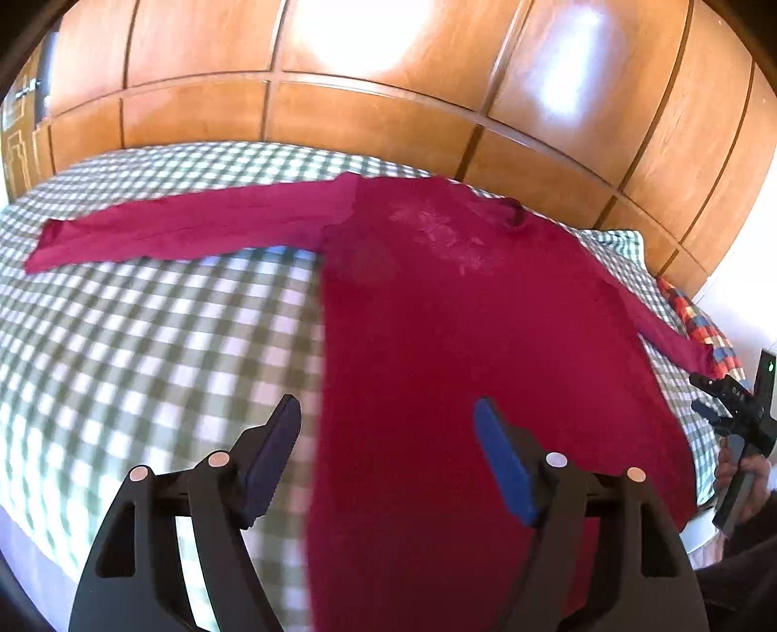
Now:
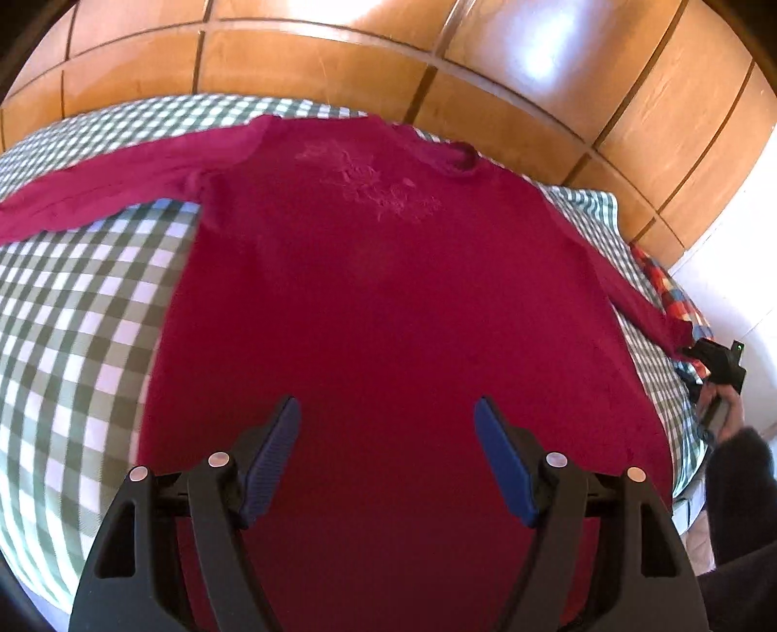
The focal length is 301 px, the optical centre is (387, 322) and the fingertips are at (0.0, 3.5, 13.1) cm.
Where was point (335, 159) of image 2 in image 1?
[420, 220]
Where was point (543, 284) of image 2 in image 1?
[583, 321]
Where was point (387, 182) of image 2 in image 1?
[463, 241]
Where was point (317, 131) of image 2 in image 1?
[396, 190]
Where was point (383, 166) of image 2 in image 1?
[458, 227]
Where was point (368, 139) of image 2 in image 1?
[440, 201]
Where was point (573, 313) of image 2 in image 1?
[607, 343]
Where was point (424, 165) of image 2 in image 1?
[486, 224]
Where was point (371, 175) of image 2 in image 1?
[451, 235]
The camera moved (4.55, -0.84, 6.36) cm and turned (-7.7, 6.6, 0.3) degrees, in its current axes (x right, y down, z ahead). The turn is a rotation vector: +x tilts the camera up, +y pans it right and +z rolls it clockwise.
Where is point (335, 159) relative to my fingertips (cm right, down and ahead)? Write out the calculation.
In image 1: (420, 220)
Lens distortion: too large to triangulate
Depth: about 22.9 cm
Right of the camera: about -4.4 cm
Down from the camera: about -14.0 cm
From the fingertips = (right, down, depth) - fingertips = (-4.4, -14.0, 22.9) - (0.0, 3.5, 13.1) = (-4.4, -17.5, 9.8) cm
Between the fingers? no
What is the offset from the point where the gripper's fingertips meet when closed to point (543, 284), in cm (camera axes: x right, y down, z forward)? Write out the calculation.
In image 1: (583, 321)
Lens distortion: too large to triangulate
Depth: about 24.4 cm
Right of the camera: about 14.1 cm
Down from the camera: about -3.4 cm
From the fingertips = (right, down, depth) - fingertips = (14.1, -3.4, 24.4) - (0.0, 3.5, 13.1) = (14.1, -6.9, 11.3) cm
Between the fingers? no
